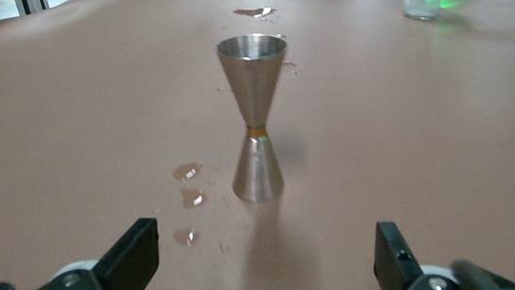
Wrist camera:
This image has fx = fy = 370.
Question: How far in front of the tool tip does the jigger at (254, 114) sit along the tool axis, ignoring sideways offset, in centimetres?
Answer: Roughly 9.6 centimetres ahead of the tips.

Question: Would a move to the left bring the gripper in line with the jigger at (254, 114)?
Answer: Yes.

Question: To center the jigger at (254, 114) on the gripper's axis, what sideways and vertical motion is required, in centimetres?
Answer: Go 1.5 centimetres to the left and 4.3 centimetres up.

